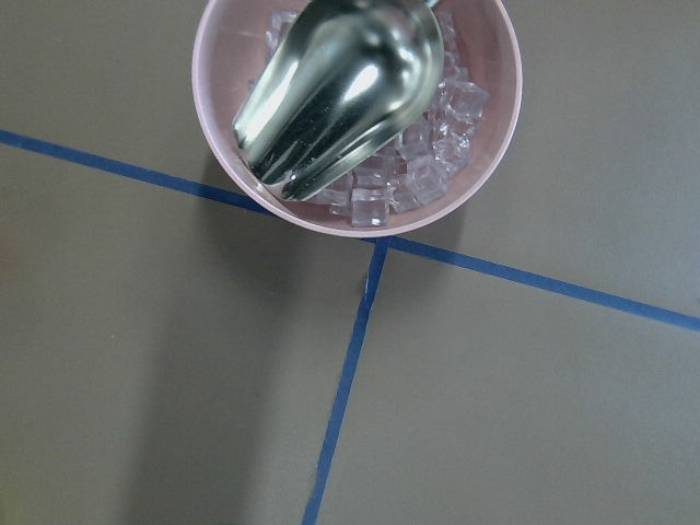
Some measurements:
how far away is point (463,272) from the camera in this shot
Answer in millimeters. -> 400 mm
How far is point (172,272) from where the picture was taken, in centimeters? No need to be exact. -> 39 cm
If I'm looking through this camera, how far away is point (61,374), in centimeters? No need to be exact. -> 38 cm
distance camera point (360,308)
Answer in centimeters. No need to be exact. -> 39 cm
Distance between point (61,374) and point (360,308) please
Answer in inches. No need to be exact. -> 9 in
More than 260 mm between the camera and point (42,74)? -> Yes
